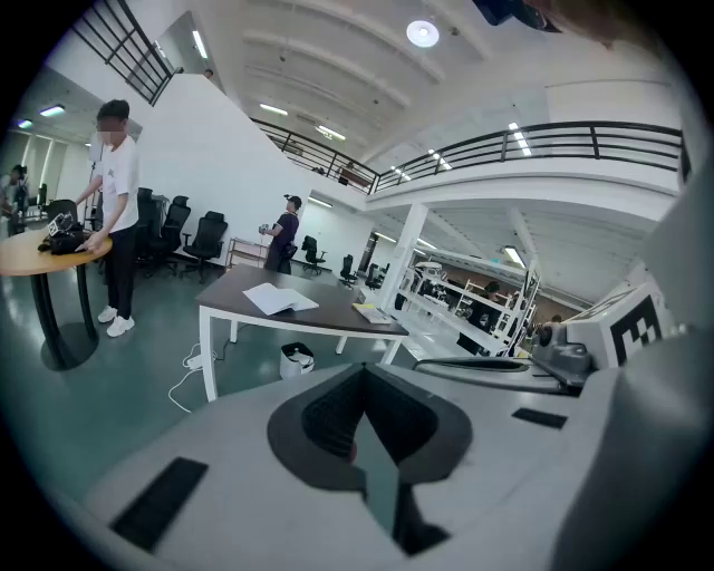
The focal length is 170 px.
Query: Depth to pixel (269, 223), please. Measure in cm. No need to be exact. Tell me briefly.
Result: The distance from the camera to pixel (269, 223) is 302 cm.
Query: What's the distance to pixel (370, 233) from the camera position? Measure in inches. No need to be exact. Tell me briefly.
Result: Looking through the camera, pixel (370, 233) is about 261 in away.
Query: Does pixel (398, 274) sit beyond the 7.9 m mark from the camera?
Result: No.
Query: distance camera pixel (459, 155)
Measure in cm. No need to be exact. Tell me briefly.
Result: Pixel (459, 155) sits 265 cm from the camera.
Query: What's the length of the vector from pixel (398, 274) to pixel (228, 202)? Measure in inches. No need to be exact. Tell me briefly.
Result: A string stretched from pixel (398, 274) to pixel (228, 202) would measure 142 in.
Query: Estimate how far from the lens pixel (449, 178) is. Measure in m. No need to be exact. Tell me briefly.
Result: Measured from the camera, pixel (449, 178) is 2.24 m away.
